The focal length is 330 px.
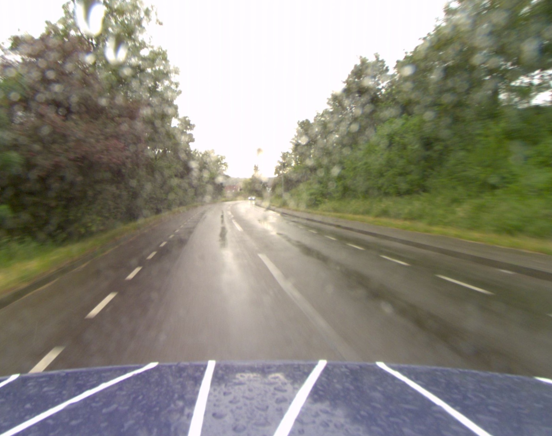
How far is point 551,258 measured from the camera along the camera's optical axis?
818 centimetres

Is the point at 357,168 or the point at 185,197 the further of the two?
the point at 185,197

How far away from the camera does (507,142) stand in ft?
47.0

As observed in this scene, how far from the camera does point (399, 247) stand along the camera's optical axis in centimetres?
1058

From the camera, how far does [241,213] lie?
91.2ft

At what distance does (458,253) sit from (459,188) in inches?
225

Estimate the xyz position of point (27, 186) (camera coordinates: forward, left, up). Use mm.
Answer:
(6767, 5886, 714)

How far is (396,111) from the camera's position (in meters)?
31.2

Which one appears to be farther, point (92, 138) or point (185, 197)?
point (185, 197)

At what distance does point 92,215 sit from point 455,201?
42.1 feet

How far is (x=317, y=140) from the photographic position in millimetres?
38570

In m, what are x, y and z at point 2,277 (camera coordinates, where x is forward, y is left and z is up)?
(5.38, 5.15, -1.15)

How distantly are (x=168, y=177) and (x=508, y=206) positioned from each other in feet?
70.1

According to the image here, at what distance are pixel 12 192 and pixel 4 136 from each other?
1.87m

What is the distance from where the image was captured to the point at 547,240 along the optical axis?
9337 millimetres

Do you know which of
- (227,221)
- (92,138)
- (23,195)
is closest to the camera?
(23,195)

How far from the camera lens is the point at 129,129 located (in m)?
9.05

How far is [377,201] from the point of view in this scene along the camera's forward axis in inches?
755

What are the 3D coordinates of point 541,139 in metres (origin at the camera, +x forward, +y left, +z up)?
(14.19, -9.53, 2.99)

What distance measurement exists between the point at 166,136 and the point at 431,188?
1451 cm

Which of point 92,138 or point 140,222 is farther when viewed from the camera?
point 140,222

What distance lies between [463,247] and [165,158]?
25.0 m

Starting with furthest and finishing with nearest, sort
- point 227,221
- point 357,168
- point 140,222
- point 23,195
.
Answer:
point 357,168 > point 227,221 > point 140,222 > point 23,195
